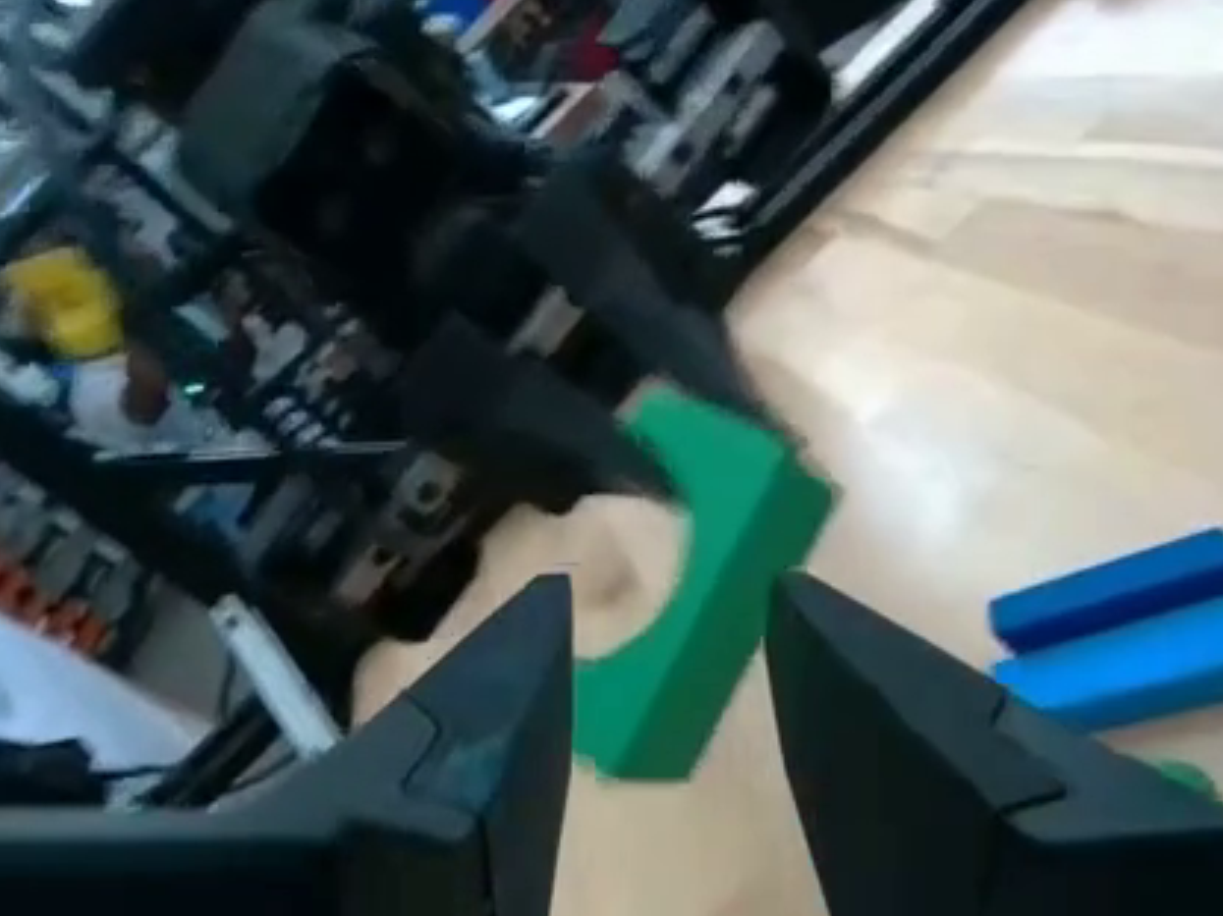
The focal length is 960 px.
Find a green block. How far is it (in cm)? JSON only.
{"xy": [649, 690], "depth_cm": 15.0}
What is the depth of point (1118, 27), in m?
0.55
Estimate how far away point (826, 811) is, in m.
0.10
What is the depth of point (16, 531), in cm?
345.9
